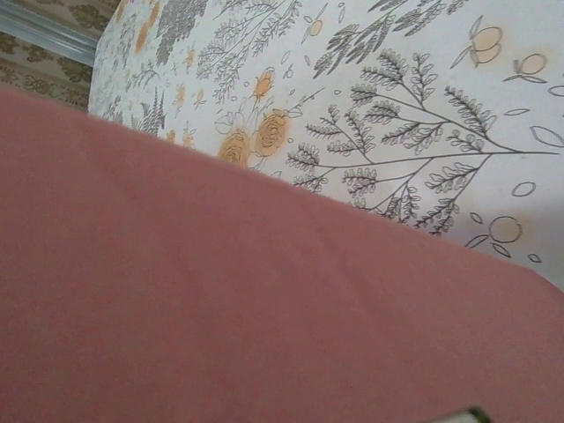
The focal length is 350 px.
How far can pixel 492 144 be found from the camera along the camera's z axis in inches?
4.60

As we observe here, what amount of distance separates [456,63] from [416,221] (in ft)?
0.205

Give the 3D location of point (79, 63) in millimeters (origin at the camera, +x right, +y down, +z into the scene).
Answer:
(-440, -318, 730)

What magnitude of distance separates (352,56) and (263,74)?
0.075 metres

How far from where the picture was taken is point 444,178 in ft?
0.417

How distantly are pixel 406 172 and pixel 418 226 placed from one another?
0.023 m

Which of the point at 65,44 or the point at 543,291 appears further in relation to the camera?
the point at 65,44

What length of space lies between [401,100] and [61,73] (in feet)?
2.597

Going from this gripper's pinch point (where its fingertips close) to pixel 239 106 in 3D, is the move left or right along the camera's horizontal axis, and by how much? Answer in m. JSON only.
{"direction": "left", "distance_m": 0.033}

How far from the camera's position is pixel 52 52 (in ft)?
2.279

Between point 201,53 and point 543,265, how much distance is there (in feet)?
0.976

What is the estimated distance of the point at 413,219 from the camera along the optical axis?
0.439ft

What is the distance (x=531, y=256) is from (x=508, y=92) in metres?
0.055

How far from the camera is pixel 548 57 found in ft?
0.355

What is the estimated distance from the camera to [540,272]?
0.101m

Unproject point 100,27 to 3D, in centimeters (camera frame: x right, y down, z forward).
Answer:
(-36.9, -36.9, 68.4)

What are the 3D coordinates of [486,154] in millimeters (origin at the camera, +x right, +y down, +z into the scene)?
(70, -20, 118)

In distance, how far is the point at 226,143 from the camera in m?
0.248

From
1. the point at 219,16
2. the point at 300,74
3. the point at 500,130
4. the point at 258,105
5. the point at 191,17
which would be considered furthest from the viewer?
the point at 191,17

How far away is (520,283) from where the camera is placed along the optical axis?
0.300 feet

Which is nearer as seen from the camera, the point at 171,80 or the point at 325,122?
the point at 325,122

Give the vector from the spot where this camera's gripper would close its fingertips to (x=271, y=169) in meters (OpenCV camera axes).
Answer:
(-0.009, -0.060, 0.111)

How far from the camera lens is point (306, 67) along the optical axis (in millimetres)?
195

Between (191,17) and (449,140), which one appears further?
(191,17)

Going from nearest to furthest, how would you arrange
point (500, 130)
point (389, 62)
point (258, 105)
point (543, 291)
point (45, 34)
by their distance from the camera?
point (543, 291), point (500, 130), point (389, 62), point (258, 105), point (45, 34)

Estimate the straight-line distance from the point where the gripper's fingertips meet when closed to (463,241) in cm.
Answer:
7.1
